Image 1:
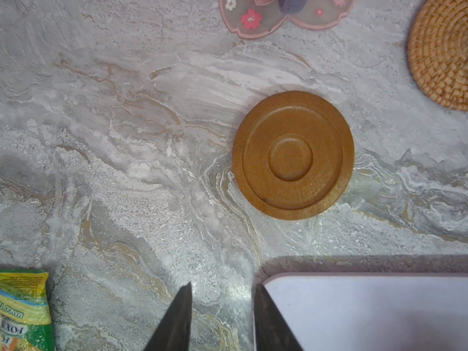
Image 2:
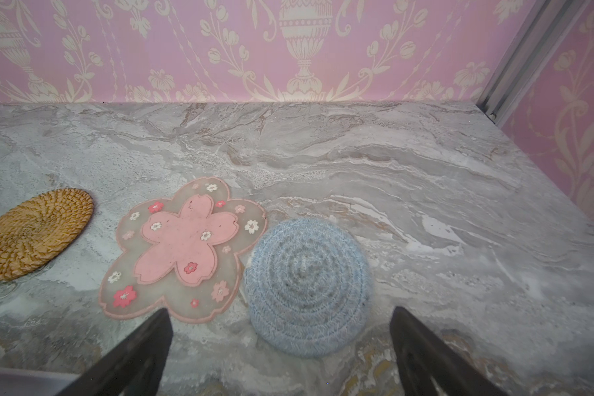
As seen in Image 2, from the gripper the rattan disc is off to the left.
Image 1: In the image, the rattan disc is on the right.
